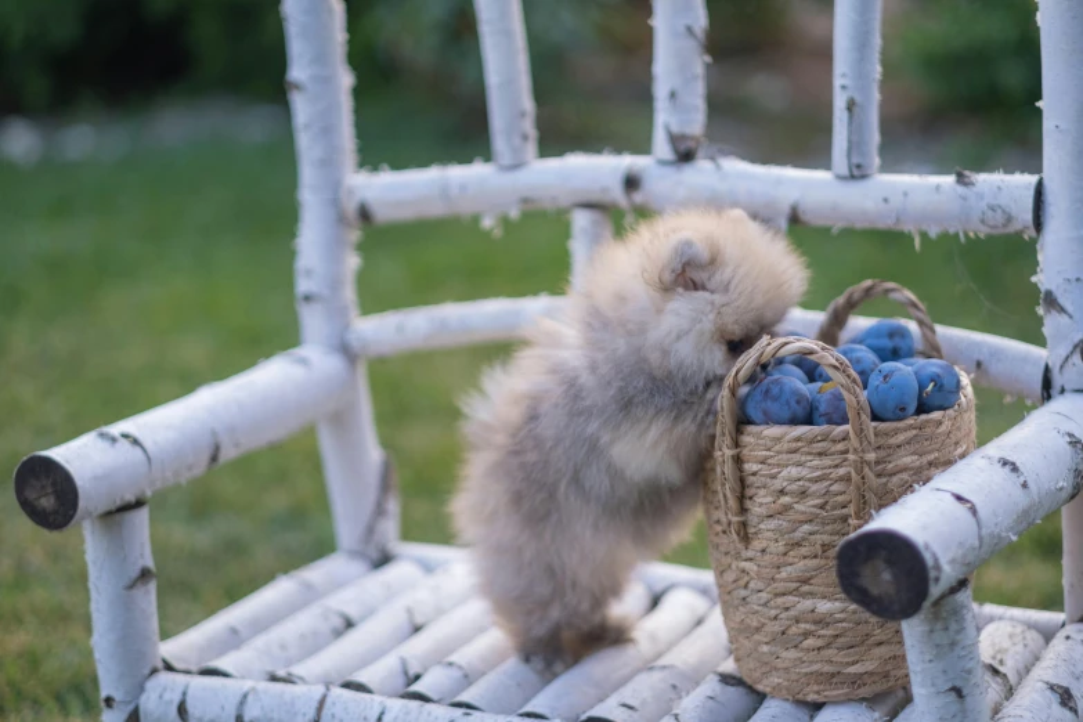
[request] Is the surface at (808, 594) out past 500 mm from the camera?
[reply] yes
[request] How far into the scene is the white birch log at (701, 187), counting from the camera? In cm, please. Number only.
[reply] 121.8
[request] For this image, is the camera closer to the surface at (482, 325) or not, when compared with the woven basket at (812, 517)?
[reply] no
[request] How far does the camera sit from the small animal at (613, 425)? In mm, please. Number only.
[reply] 1097
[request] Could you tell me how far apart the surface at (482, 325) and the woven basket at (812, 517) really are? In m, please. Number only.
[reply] 0.366
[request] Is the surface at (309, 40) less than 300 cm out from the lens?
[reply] yes
